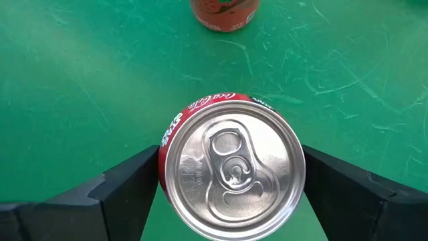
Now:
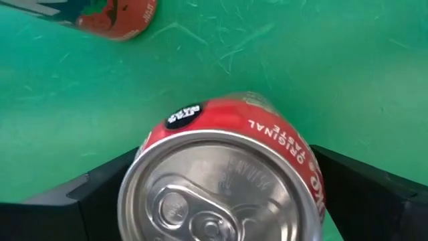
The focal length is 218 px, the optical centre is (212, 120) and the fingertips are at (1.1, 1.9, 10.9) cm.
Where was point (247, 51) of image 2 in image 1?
[273, 104]
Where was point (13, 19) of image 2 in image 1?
out of view
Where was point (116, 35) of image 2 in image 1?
[206, 20]
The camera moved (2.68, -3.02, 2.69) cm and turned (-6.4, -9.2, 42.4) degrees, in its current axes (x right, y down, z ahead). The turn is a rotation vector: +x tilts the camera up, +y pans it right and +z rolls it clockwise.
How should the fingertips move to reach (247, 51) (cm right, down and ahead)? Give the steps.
In image 1: (273, 104)
Lens distortion: small
With the camera's turn undone = (273, 104) rotated by (6.4, 9.2, -42.4) degrees = (273, 27)
Disparity in x = 273 - 247 = 26 px
Pixels from centre = 273 - 212 = 61 px
Depth = (focal length * move right - pixels from centre * move ahead) / disparity = (218 * 2.68 - 61 * 2.69) / 26 = (584.24 - 164.09) / 26 = 420.15 / 26 = 16.2 cm
Right of the camera = (x - centre x) * depth / focal length = (247 - 212) * 16.2 / 218 = 2.6 cm
Down from the camera = (y - centre y) * depth / focal length = (51 - 120) * 16.2 / 218 = -5.1 cm
Offset = (right, down, depth) - fingertips = (2.6, -5.1, 16.2) - (1.1, 1.9, 10.9) = (1.5, -7.0, 5.3) cm
If I closed now, would that point be between the fingertips? no
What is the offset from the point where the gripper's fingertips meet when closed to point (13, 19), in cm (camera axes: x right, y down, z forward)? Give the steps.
In image 1: out of view, so can't triangulate
Estimated depth ≈ 20.2 cm
Right of the camera ≈ -18.7 cm
Down from the camera ≈ -9.5 cm
Offset = (right, down, depth) - fingertips = (-18.7, -9.5, 20.2) - (1.1, 1.9, 10.9) = (-19.8, -11.4, 9.3) cm
If I closed now, would that point be between the fingertips? no
